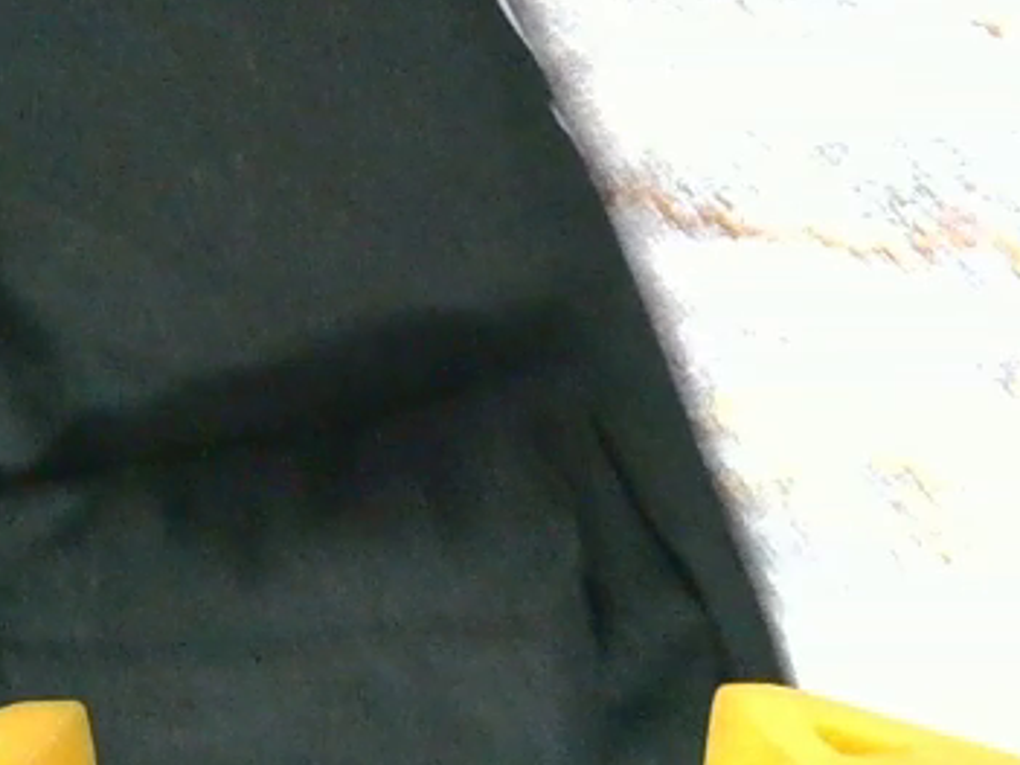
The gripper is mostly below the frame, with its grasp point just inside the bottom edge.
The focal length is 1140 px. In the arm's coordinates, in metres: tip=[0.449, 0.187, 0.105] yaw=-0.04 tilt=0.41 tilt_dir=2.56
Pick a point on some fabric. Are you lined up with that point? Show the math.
Fabric: at (39, 257)
Where the gripper would land: (593, 425)
Error right in the image ≈ -0.097 m
Error up in the image ≈ 0.022 m
Image right, in the arm's axes = (cos(yaw), sin(yaw)) = (cos(-0.04), sin(-0.04)) = (0.999, -0.040)
Image up, in the arm's axes = (-sin(yaw), cos(yaw)) = (0.040, 0.999)
Move = error right × image right + error up × image up = -0.097 × (0.999, -0.040) + 0.022 × (0.040, 0.999) = (-0.096, 0.026) m
New position = tip + move = (0.449, 0.187) + (-0.096, 0.026) = (0.353, 0.213) m
Distance to move = √((-0.096)² + 0.026²) = 0.099 m
Lined up (within 0.02 m)? 0.099 ≥ 0.02, so no
